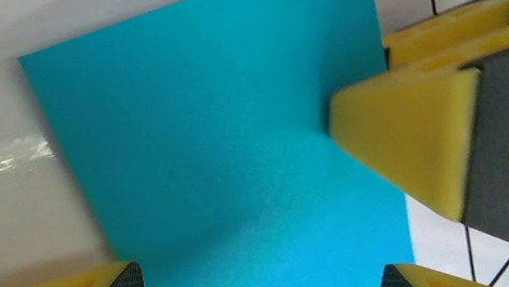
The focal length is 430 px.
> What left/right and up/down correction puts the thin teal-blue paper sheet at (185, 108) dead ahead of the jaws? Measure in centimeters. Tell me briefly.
1.9 cm to the left and 3.0 cm up, roughly.
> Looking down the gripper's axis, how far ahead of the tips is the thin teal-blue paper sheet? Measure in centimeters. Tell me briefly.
Estimated 2.7 cm.
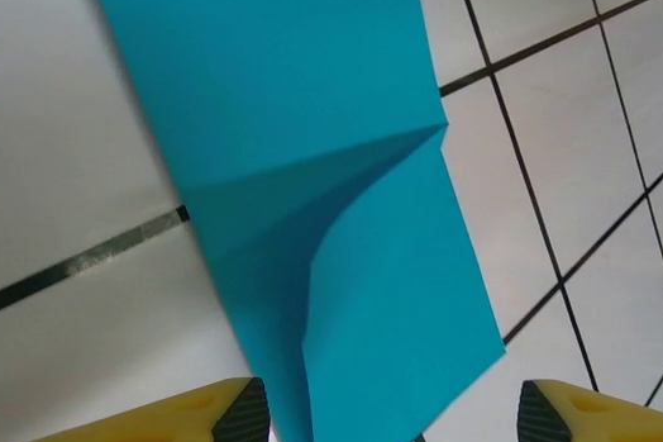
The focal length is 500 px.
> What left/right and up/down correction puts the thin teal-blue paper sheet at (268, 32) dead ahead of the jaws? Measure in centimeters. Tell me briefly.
3.5 cm to the left and 5.7 cm up, roughly.
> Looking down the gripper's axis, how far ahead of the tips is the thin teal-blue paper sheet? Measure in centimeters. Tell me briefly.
Estimated 8.2 cm.
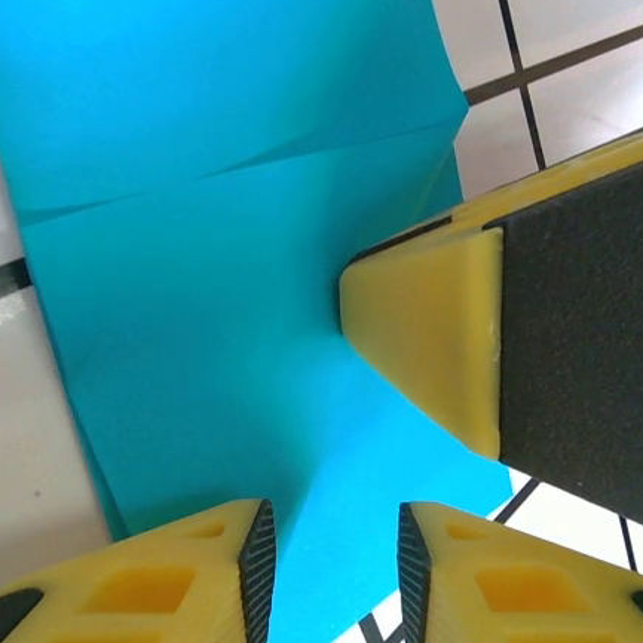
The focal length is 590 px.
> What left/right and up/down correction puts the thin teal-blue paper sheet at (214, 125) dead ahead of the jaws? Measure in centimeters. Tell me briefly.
2.0 cm to the left and 5.7 cm up, roughly.
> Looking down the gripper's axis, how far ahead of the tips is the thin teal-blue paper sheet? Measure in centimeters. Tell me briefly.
Estimated 3.2 cm.
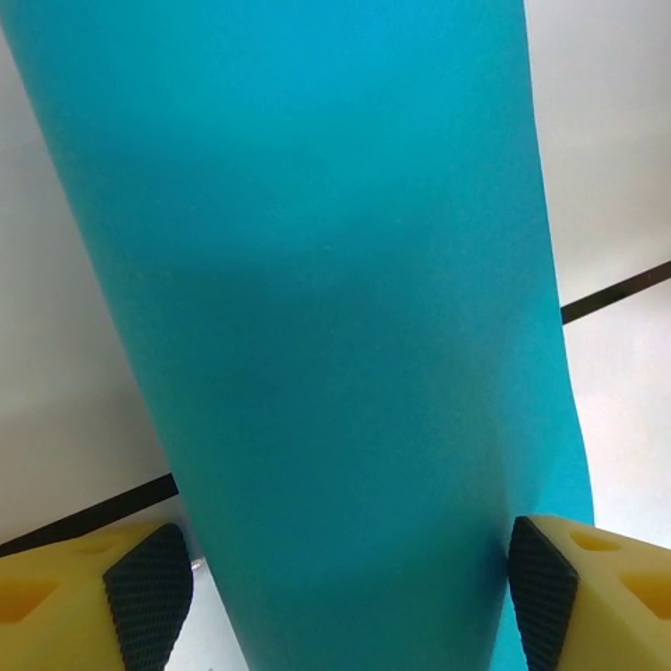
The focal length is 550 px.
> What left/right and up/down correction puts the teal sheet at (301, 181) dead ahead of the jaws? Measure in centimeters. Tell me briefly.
0.6 cm to the left and 5.7 cm up, roughly.
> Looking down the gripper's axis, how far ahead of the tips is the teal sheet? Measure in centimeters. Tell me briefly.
Estimated 1.2 cm.
